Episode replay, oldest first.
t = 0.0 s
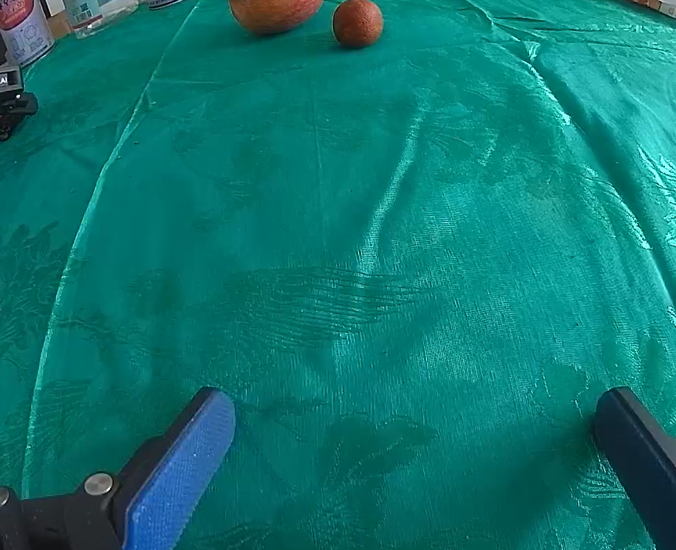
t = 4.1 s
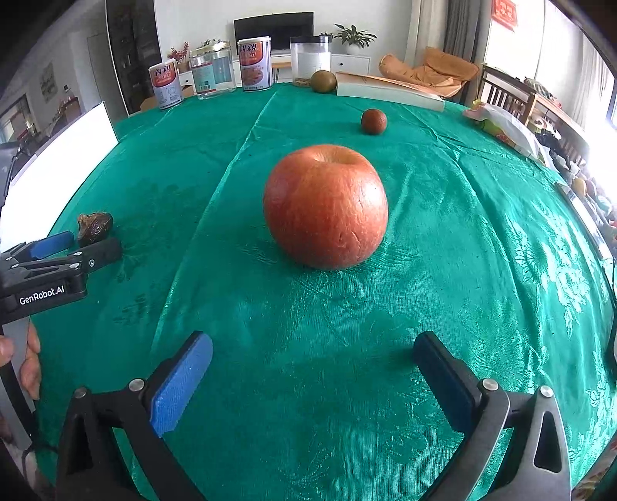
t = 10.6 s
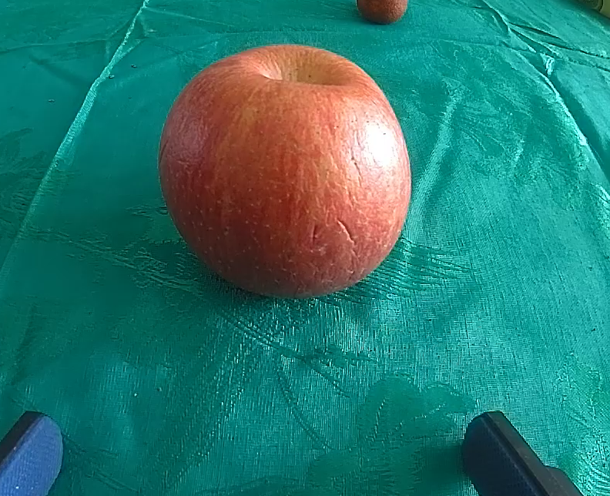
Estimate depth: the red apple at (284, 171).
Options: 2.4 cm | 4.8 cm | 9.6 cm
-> 9.6 cm
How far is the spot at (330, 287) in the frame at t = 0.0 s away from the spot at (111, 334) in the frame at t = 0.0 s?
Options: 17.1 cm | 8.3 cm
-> 8.3 cm
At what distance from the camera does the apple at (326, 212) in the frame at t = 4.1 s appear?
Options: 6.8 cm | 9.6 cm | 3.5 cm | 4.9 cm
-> 9.6 cm
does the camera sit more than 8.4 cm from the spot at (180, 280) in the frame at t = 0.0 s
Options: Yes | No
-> Yes
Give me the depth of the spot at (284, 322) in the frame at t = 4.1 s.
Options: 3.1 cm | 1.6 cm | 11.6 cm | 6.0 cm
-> 11.6 cm
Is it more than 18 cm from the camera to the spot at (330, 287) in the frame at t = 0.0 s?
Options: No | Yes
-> No
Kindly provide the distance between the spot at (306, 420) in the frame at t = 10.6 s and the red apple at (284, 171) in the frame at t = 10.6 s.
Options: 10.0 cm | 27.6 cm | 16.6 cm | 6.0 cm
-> 6.0 cm
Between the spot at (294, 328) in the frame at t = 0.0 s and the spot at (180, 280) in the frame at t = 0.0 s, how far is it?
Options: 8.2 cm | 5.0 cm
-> 5.0 cm
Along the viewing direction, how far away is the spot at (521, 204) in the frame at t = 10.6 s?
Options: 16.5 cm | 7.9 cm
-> 16.5 cm
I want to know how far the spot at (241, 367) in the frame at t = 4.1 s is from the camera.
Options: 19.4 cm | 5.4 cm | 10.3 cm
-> 10.3 cm
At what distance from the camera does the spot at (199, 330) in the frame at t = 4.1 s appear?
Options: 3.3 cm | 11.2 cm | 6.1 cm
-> 11.2 cm
